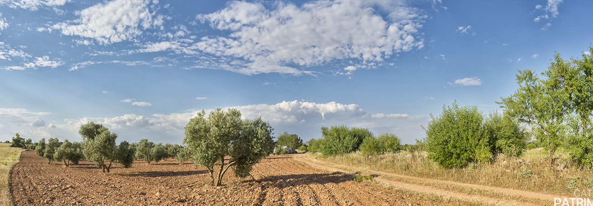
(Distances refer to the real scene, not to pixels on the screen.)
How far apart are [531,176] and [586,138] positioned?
364 cm

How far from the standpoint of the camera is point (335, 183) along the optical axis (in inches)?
610

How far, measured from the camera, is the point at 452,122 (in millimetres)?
18461

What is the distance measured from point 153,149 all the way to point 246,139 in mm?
30966

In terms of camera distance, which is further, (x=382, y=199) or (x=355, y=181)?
(x=355, y=181)

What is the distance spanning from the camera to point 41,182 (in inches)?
593

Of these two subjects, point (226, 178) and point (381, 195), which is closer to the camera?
point (381, 195)

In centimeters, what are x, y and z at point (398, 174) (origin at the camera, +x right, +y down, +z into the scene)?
(718, 504, 1850)

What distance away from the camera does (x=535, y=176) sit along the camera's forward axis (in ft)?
43.1

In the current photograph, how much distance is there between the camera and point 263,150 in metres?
13.9

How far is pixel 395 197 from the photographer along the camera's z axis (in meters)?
11.6

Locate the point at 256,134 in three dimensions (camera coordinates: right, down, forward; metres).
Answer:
(-2.13, 1.69, 13.92)

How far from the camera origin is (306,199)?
36.9 feet

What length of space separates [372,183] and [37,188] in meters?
17.5

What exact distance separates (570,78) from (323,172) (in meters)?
17.2

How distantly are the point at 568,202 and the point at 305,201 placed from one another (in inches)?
400

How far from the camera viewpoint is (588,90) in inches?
619

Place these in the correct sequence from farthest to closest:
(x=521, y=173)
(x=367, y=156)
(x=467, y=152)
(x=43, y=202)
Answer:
1. (x=367, y=156)
2. (x=467, y=152)
3. (x=521, y=173)
4. (x=43, y=202)

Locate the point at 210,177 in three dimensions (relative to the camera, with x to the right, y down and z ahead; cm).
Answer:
(-602, 519, 1818)

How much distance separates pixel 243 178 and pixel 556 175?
17.0 meters

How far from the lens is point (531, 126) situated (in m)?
16.1

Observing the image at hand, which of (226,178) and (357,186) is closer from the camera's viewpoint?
(357,186)

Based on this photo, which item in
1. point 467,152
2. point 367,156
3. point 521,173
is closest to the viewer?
point 521,173
